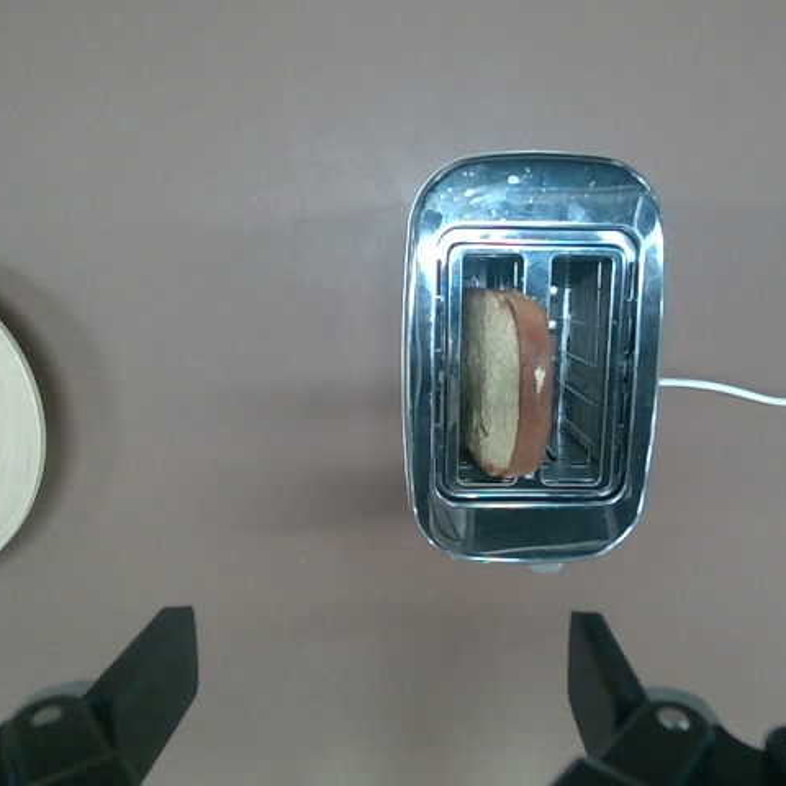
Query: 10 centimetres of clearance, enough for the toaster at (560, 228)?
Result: No
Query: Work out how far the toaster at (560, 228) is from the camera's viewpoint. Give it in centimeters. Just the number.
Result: 36.1
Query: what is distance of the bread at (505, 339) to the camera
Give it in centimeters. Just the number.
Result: 34.6
